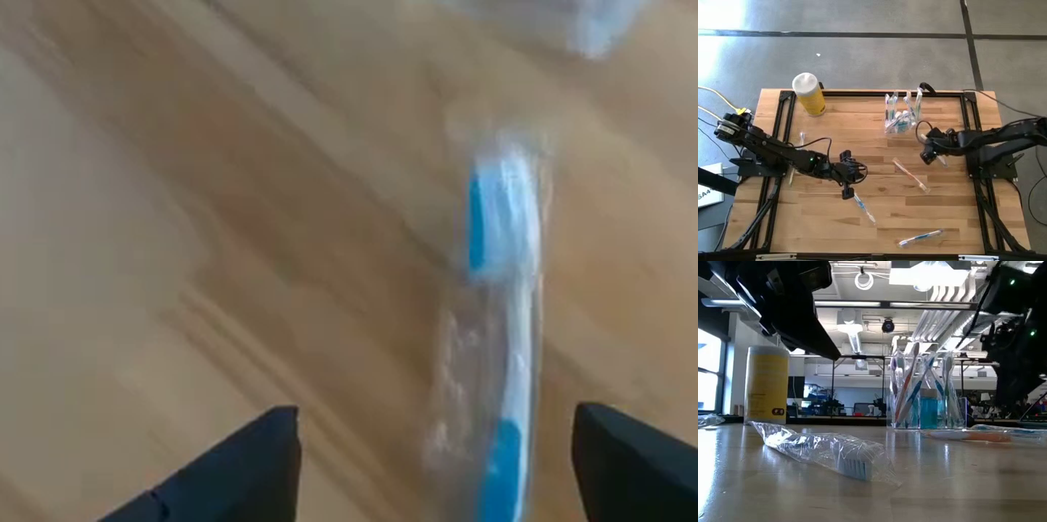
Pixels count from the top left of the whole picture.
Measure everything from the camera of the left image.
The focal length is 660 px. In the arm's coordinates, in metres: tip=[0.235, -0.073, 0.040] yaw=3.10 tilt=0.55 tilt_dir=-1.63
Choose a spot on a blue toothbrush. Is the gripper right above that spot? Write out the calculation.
Blue toothbrush: pixel (494, 480)
Where the gripper would land: (426, 431)
Error right in the image ≈ 0.016 m
Error up in the image ≈ -0.011 m
Image right, in the arm's axes = (cos(yaw), sin(yaw)) = (cos(3.10), sin(3.10)) = (-0.999, 0.042)
Image up, in the arm's axes = (-sin(yaw), cos(yaw)) = (-0.042, -0.999)
Move = error right * image right + error up * image up = 0.016 * (-0.999, 0.042) + (-0.011) * (-0.042, -0.999) = (-0.016, 0.012) m
New position = tip + move = (0.235, -0.073) + (-0.016, 0.012) = (0.219, -0.061) m
Distance to move = sqrt((-0.016)^2 + 0.012^2) = 0.02000 m
Lined up (within 0.02 m)? 0.02000 >= 0.02, so no
